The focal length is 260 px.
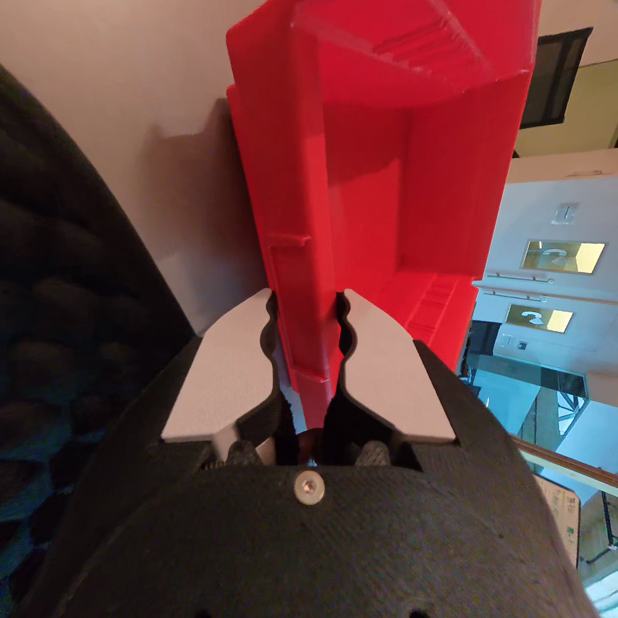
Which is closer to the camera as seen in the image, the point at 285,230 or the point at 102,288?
the point at 102,288

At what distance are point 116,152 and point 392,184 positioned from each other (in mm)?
265

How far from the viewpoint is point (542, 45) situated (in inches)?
59.83

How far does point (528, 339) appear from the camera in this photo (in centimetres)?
457.4

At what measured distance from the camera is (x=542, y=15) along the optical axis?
362.1 centimetres

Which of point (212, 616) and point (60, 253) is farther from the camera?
point (60, 253)

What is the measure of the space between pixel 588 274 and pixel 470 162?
5.03 m

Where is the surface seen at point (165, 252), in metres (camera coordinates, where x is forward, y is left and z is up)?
(0.106, 0.059, 0.023)

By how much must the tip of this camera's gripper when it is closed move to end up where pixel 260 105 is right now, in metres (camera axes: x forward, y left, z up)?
(-0.055, 0.017, 0.062)

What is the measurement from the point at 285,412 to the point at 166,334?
121 mm

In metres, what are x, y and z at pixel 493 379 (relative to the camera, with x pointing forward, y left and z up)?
(4.770, -3.390, -1.288)

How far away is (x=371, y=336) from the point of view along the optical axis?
0.09m

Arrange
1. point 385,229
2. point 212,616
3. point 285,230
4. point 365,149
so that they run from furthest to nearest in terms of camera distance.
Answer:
point 385,229 → point 365,149 → point 285,230 → point 212,616

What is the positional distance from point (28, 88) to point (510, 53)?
27.6cm

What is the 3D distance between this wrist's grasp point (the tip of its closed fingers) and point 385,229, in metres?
0.19

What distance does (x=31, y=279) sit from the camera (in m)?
0.06

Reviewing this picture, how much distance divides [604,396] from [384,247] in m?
5.91

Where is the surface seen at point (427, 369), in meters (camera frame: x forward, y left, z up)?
(0.081, -0.037, -0.019)

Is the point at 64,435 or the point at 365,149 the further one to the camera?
the point at 365,149

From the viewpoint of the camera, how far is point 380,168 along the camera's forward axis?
247 mm

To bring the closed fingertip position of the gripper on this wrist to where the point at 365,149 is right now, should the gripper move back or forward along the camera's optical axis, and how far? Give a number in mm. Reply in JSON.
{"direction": "forward", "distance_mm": 70}

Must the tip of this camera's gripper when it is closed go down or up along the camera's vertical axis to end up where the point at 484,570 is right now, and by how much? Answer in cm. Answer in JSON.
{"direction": "down", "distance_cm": 4.9}

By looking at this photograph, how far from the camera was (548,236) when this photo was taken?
366.3 centimetres

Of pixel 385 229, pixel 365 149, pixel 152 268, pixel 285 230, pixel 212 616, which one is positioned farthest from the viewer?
pixel 385 229

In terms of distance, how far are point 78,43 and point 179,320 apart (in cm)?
8.6

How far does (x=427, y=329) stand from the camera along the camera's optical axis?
0.25 meters

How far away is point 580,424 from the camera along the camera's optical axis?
4.20 m
